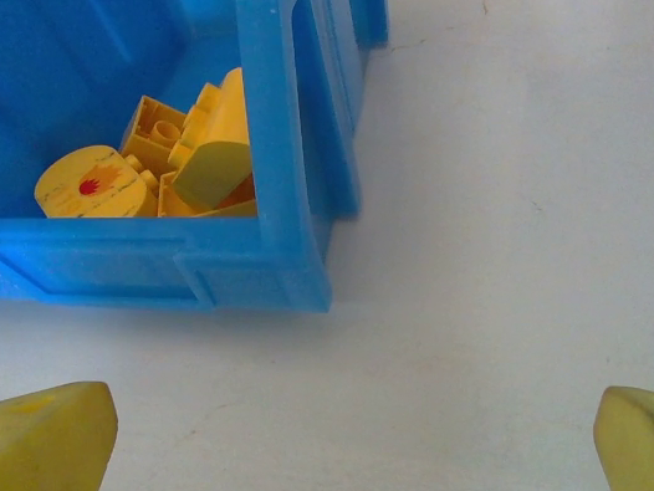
Point (645, 190) has a depth from the camera of 18.9 cm.
The Euclidean distance from point (443, 482) to point (282, 476) measures 4.9 cm.
Relative to the camera, point (188, 474) sits at a depth of 16.0 cm.
Weighing point (474, 285) against point (282, 476) for camera distance, the nearer is point (282, 476).
Point (443, 482) is at a depth of 14.2 cm.
Looking through the camera, point (630, 353) is about 15.3 cm away.
